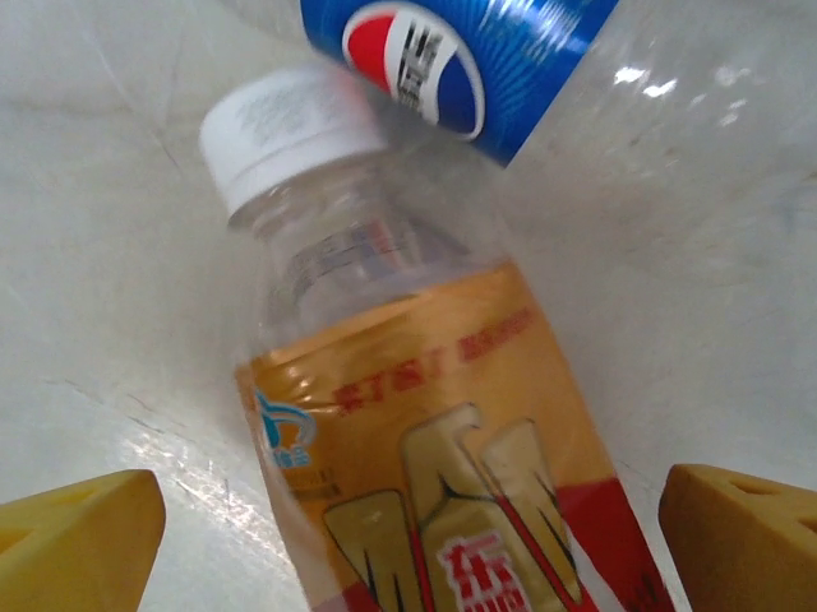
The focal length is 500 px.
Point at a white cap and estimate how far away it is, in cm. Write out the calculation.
Position in the image: (304, 117)
Opposite edges: (263, 79), (304, 172)
Span in the image = sqrt((304 - 263)^2 + (172 - 79)^2) = 102 px
Physical span ≈ 1.6 cm
Depth = focal length * physical span / span in the image = 500 * 1.6 / 102 = 7.8 cm
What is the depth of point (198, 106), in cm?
11.6
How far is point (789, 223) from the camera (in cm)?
11.8
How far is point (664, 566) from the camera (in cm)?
12.7
